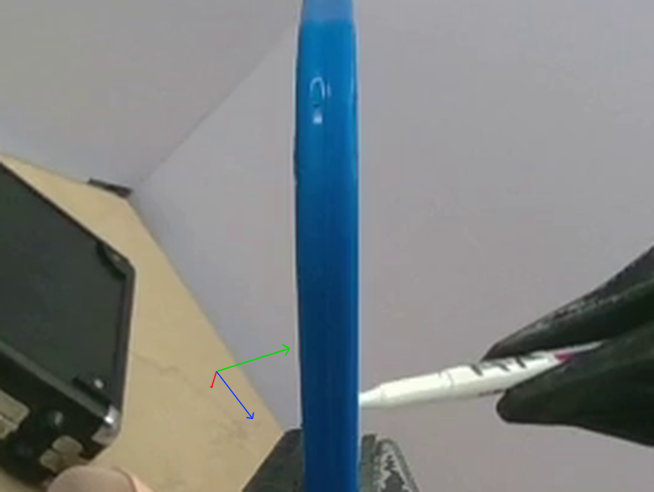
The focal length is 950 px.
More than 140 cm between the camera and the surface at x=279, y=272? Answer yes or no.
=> No
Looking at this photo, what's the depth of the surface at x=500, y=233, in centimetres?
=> Roughly 83.6 cm
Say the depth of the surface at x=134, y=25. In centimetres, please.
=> Roughly 84.5 cm
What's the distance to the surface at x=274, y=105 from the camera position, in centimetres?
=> Roughly 96.6 cm
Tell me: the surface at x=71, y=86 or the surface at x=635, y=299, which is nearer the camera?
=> The surface at x=635, y=299
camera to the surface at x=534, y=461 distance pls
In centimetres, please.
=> Roughly 78.4 cm
